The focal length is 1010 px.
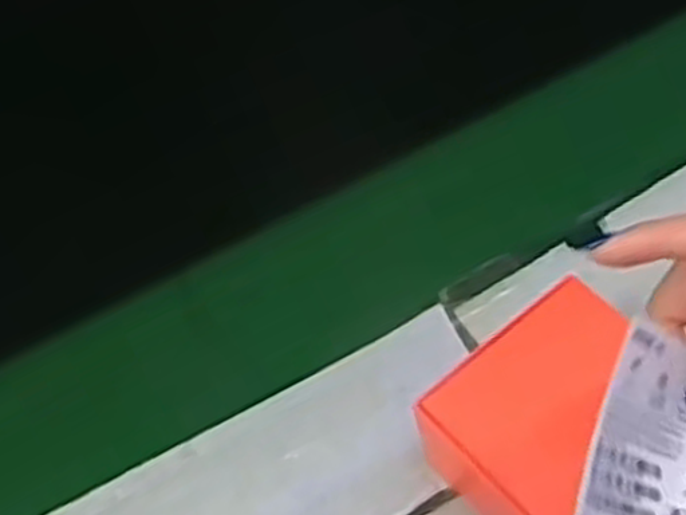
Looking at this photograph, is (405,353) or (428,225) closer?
(405,353)

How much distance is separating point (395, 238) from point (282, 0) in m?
0.235

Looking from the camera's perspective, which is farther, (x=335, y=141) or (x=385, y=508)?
(x=335, y=141)

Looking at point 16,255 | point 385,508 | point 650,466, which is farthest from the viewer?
point 16,255

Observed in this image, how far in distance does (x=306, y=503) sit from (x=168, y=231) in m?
0.516

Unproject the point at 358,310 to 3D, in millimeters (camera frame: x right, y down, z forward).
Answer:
(16, 47, 913)

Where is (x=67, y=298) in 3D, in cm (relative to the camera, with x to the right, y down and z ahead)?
(-23.5, 3.5, 92.5)

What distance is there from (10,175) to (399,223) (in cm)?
33.4

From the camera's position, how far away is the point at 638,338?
0.296 m

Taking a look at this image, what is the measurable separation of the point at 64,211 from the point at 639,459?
27.48 inches

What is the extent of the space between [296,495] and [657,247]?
23.0cm

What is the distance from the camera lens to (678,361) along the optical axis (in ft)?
1.032

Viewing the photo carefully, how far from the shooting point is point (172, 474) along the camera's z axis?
47.6 centimetres

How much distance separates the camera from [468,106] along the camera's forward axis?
92.6 centimetres

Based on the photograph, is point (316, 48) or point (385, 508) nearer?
point (385, 508)

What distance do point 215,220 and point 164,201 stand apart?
4.7 cm

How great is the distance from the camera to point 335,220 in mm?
937

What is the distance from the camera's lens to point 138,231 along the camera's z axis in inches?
36.70

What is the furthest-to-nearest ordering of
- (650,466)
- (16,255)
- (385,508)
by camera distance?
(16,255) > (385,508) > (650,466)

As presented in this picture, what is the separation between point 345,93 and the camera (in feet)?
3.048

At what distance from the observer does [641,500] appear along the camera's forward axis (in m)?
0.300

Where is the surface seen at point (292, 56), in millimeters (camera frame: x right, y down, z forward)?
(-43, -179, 917)

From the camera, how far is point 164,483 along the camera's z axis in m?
0.473
